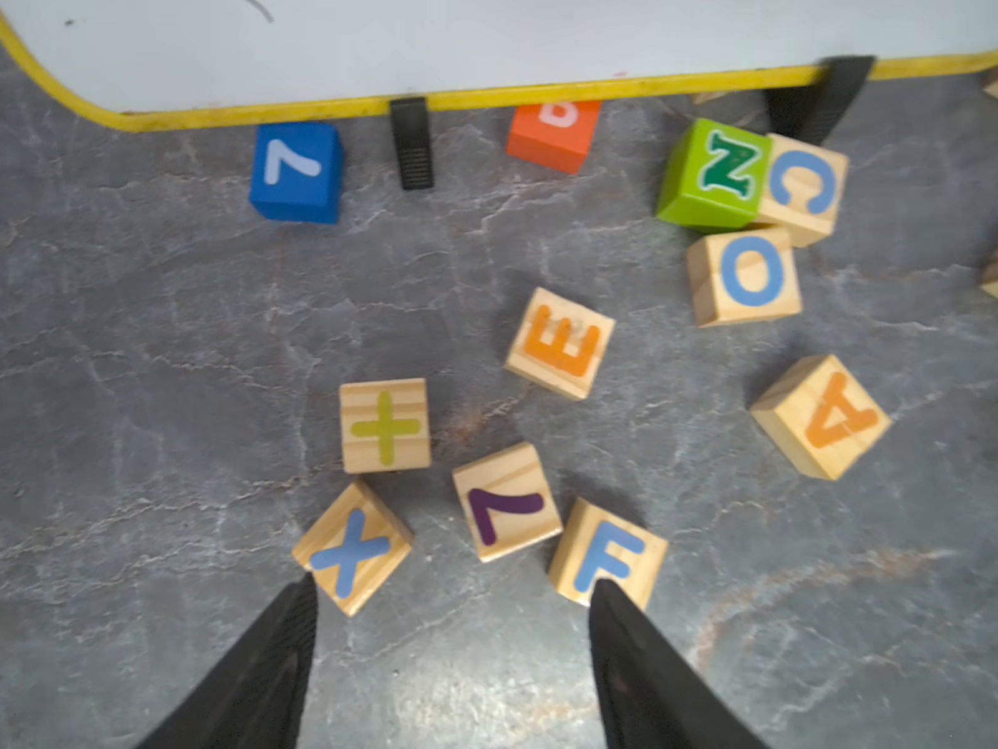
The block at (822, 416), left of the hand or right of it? Right.
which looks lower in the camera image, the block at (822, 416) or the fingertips The fingertips.
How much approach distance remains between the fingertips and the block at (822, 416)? 6.1 centimetres.
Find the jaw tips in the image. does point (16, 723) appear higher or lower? Lower.
